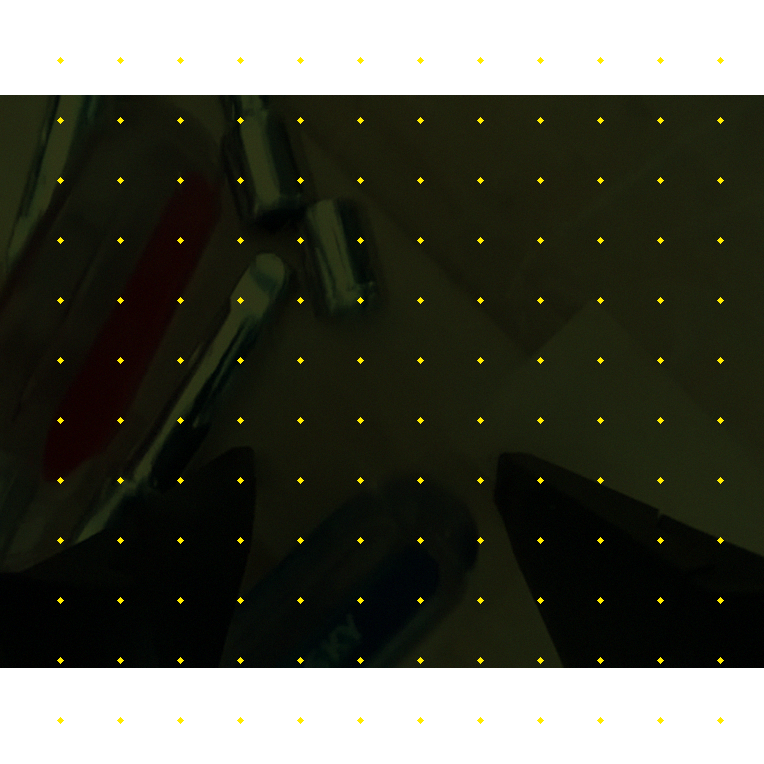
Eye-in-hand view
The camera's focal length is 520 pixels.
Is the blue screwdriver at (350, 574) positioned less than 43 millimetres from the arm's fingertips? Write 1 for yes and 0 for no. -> 1
